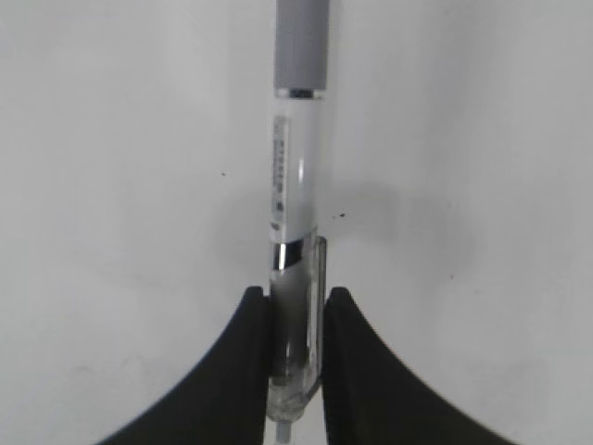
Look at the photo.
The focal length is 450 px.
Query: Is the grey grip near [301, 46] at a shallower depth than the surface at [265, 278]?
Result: Yes.
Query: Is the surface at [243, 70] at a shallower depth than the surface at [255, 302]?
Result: No.
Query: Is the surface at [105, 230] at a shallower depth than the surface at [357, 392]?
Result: No.
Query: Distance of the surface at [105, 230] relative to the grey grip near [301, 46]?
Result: Approx. 4.1 inches.
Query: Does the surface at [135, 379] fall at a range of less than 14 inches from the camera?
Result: Yes.
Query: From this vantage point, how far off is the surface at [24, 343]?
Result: Approx. 6.8 inches.
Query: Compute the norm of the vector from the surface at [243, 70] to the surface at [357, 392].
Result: Approx. 3.9 inches.
